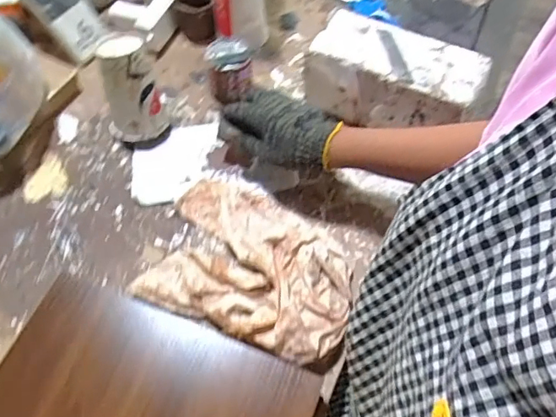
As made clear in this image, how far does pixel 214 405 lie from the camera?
1.659 ft

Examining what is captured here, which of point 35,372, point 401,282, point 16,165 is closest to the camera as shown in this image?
point 401,282

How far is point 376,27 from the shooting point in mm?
686

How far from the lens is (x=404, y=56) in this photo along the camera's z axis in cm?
65.5

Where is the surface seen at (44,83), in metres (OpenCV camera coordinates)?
(-0.352, -0.189, 0.742)

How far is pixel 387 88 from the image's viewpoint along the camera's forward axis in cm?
66.2

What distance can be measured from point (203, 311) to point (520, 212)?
402mm

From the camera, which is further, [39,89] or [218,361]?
[39,89]

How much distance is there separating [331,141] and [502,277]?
364 mm

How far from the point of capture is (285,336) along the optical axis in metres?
0.535

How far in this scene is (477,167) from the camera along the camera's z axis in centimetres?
29.0

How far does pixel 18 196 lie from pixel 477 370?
63.4 centimetres

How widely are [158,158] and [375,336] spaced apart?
17.53 inches

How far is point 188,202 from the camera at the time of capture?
2.199 feet

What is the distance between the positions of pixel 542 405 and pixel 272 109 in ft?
1.541

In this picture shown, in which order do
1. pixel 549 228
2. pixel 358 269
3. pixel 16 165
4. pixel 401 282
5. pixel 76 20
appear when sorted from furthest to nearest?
pixel 76 20 → pixel 16 165 → pixel 358 269 → pixel 401 282 → pixel 549 228

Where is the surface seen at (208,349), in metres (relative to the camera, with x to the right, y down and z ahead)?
(-0.074, 0.152, 0.534)

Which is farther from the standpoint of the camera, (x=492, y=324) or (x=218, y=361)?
(x=218, y=361)

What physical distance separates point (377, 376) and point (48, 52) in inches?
28.85

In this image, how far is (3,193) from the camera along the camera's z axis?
0.684 m

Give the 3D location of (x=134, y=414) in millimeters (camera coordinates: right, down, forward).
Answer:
(-145, 208, 502)

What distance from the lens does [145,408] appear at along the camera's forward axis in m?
0.504
